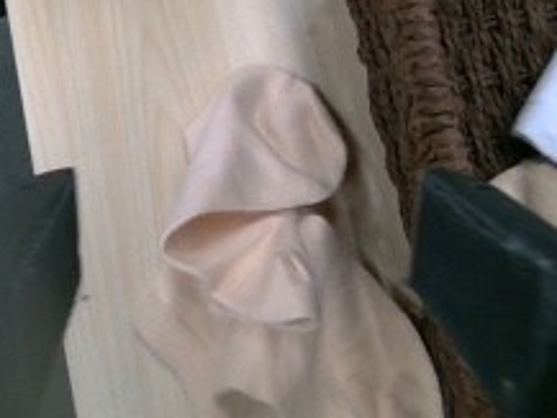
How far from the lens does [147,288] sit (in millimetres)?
256

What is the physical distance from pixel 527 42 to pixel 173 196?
170mm

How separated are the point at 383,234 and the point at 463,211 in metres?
0.165

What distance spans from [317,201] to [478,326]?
167 mm

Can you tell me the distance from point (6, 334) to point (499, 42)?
24.5cm

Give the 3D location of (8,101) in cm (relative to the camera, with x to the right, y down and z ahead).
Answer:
(-18.1, -7.2, 35.0)

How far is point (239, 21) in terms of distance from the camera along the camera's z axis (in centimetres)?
26.6

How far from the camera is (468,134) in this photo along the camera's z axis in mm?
250

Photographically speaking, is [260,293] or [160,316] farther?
[160,316]

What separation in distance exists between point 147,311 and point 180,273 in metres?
0.024

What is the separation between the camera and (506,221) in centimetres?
8.4

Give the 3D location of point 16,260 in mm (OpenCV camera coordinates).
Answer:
(-34, 7, 69)

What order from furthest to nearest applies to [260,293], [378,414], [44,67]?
[44,67]
[378,414]
[260,293]

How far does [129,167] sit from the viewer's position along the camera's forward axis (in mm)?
262

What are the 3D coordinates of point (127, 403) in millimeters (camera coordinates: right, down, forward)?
(-69, 88, 251)

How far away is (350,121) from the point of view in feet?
0.850

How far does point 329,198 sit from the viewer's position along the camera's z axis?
0.840ft

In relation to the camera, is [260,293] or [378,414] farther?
[378,414]

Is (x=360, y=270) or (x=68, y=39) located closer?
(x=360, y=270)

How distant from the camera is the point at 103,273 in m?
0.258

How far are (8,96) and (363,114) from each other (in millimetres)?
239

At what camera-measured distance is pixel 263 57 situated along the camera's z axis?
0.264 m

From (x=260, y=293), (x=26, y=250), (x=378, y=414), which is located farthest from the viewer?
(x=378, y=414)
